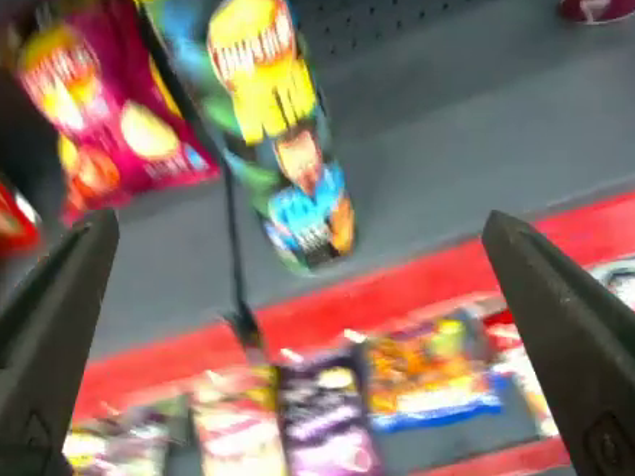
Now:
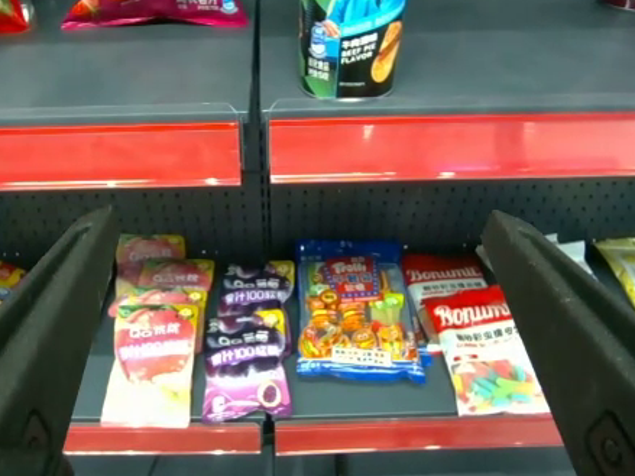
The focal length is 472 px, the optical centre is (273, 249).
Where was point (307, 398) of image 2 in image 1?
[392, 452]
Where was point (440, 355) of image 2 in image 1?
[509, 376]
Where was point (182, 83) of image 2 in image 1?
[175, 283]
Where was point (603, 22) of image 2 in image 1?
[567, 54]
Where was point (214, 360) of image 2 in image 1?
[296, 434]
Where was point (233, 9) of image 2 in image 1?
[202, 163]
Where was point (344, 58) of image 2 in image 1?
[303, 245]
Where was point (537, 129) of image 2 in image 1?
hidden
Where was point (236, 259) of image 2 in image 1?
hidden
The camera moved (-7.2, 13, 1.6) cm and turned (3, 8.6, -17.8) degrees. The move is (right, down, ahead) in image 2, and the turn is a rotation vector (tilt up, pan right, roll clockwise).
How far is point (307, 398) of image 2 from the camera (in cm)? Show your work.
In image 1: (392, 452)
Lens distortion: small
Without the rotation = (392, 452) rotated by (-3, -8.6, 17.8) degrees = (251, 494)
Disparity in y = 494 - 398 = 96 px
Pixels from centre = 494 - 249 = 245 px
Depth = (focal length * move down - pixels from centre * move ahead) / disparity = (472 * 13 - 245 * 1.6) / 96 = (6136 - 392) / 96 = 5744 / 96 = 59.8 cm
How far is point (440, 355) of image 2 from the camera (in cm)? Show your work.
In image 1: (509, 376)
Lens distortion: small
Without the rotation = (509, 376) rotated by (-3, -8.6, 17.8) degrees = (380, 448)
Disparity in y = 448 - 355 = 93 px
Pixels from centre = 448 - 249 = 199 px
Depth = (focal length * move down - pixels from centre * move ahead) / disparity = (472 * 13 - 199 * 1.6) / 93 = (6136 - 318.4) / 93 = 5817.6 / 93 = 62.6 cm
